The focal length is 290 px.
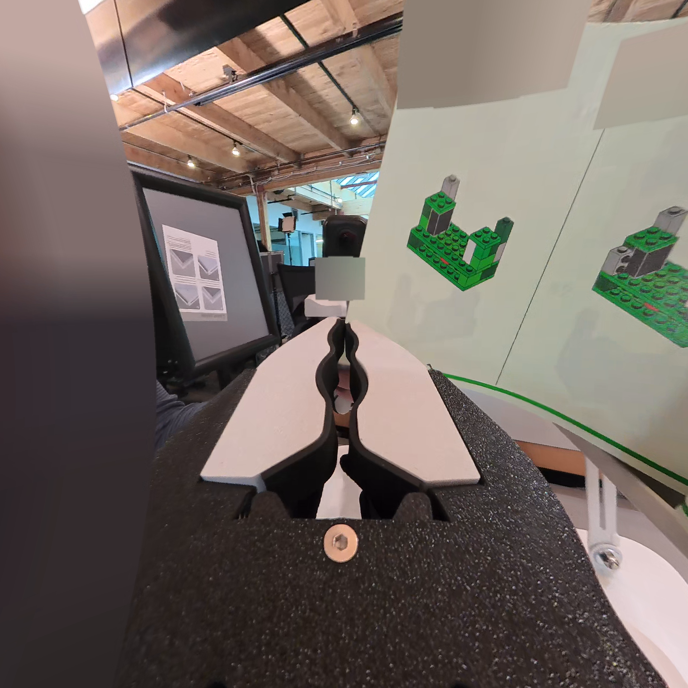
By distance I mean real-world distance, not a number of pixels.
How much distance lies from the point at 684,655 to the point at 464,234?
0.317 m

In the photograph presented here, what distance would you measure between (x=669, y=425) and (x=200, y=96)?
454.1 cm

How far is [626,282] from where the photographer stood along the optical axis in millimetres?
126

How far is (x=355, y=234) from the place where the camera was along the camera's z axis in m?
0.278

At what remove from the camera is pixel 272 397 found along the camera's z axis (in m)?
0.084

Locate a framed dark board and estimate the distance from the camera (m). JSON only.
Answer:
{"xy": [208, 268], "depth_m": 0.503}

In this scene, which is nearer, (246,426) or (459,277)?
(246,426)

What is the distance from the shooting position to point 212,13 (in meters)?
1.842

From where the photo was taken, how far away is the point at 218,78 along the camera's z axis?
10.609ft

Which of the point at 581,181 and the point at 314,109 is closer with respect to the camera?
the point at 581,181

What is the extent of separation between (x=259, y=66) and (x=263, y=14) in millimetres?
1687

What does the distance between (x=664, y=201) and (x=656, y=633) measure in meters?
0.294

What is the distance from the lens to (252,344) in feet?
1.875

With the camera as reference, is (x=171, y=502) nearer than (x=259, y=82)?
Yes

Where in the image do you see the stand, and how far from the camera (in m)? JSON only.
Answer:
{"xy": [601, 521], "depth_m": 0.243}

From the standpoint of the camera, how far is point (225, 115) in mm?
3993

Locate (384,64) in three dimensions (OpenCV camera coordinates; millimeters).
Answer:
(491, -3400, 3513)

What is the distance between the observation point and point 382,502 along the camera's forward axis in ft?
0.238

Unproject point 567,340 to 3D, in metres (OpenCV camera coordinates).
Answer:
(0.108, -0.001, 0.140)
